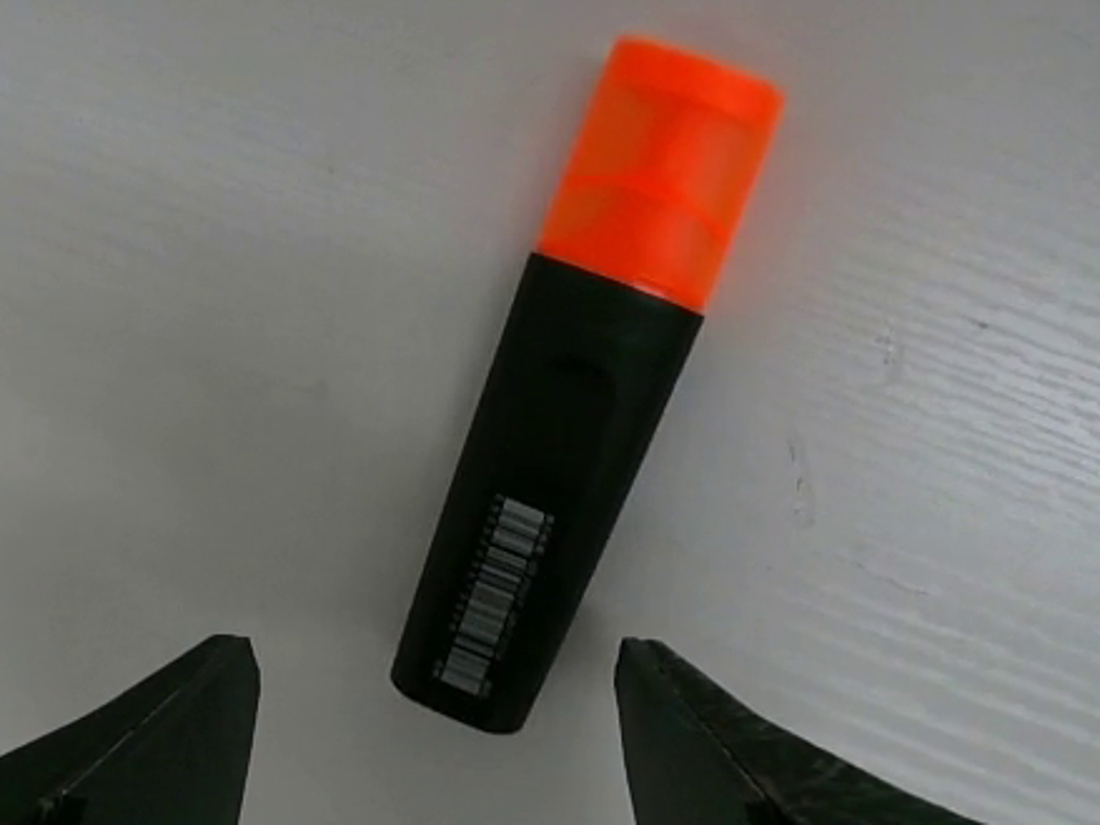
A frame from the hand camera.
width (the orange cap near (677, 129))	2.5 cm
